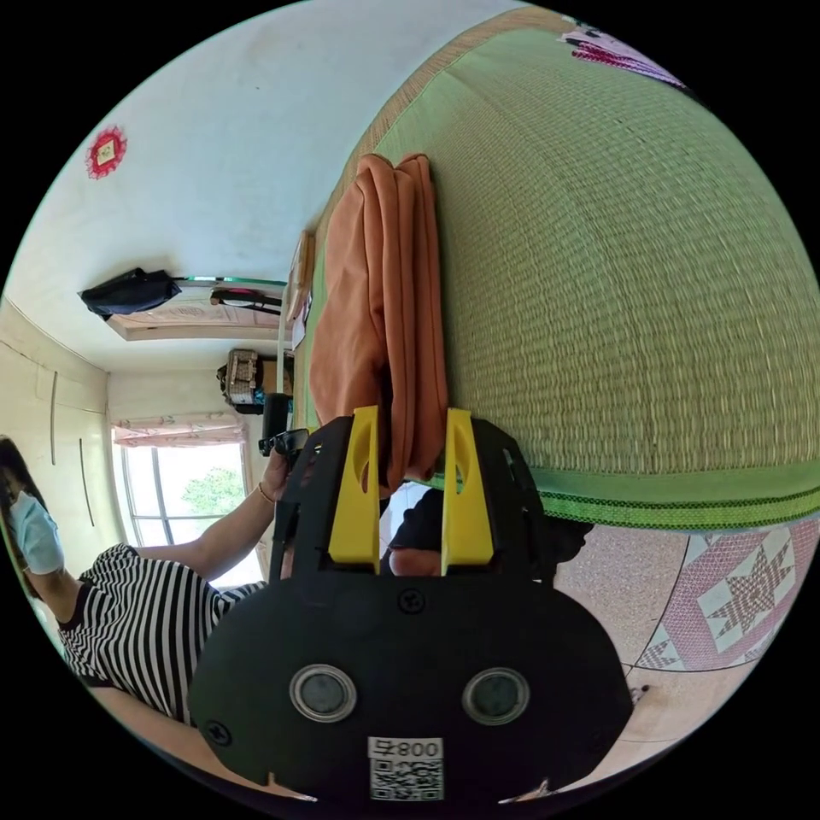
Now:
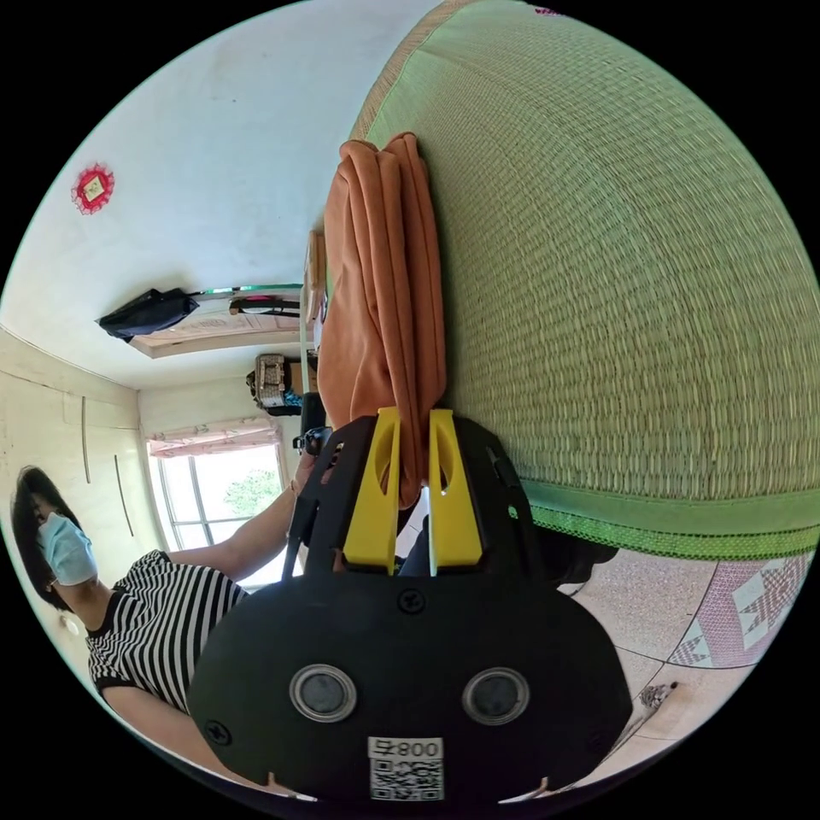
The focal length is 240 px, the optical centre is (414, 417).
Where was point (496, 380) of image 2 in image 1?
[482, 384]
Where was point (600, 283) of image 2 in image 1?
[571, 312]
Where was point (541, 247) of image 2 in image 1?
[528, 279]
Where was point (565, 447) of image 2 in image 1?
[538, 436]
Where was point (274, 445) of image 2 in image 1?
[239, 443]
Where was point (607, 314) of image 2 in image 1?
[575, 336]
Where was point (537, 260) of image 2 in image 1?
[524, 289]
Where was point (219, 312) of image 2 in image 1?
[199, 300]
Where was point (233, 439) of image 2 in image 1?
[198, 434]
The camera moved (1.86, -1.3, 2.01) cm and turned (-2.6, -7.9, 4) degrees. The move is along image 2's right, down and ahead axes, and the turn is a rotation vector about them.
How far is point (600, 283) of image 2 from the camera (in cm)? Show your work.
Match in image 1: (571, 312)
Lens distortion: too large to triangulate
Depth by eye ≈ 7.0 cm
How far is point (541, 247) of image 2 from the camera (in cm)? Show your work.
Match in image 1: (528, 279)
Lens distortion: too large to triangulate
Depth by eye ≈ 9.1 cm
